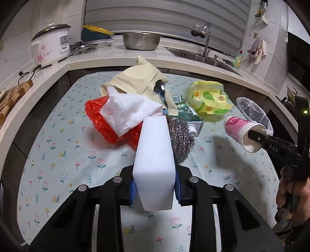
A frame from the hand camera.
Question: What's the depth to the red plastic bag at [96, 114]? Roughly is fine.
Answer: 7in

Question: Could you tell me how far apart the white paper towel at [127, 112] and the flowered tablecloth at [64, 147] really are? Roughly is fine.
Answer: 7in

Question: Would the white sponge block at [155, 155] go between two walls 2in apart?
Answer: yes

Question: Give me the depth of the white sponge block at [155, 155]. Roughly is fine.
Answer: 4in

Question: How much distance lies between the red plastic bag at [96, 114] and the white sponge block at [155, 155], point to point? Roughly is fine.
Answer: 5in

